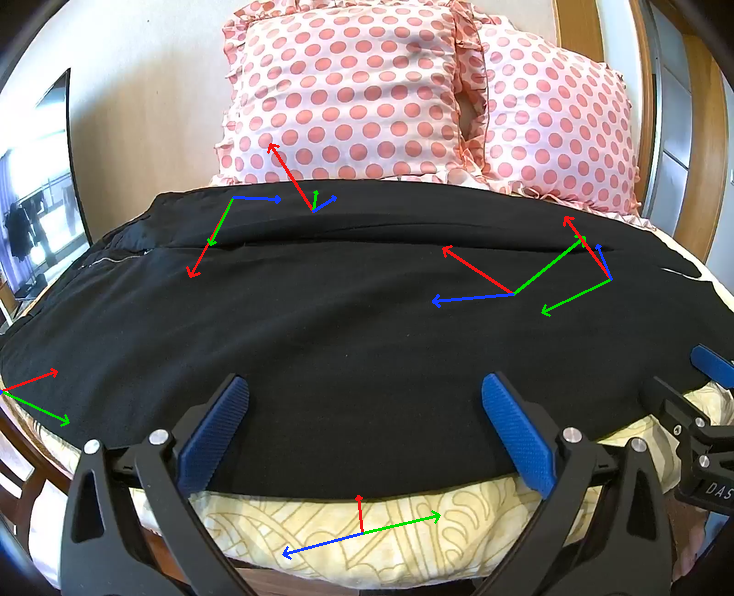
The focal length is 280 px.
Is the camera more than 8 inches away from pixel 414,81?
yep
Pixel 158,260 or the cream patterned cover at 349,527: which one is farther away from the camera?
pixel 158,260
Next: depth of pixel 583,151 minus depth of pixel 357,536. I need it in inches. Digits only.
11.0
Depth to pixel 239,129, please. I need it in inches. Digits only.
16.0
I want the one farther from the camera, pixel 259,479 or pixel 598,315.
pixel 598,315
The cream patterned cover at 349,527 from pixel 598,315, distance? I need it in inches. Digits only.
7.8
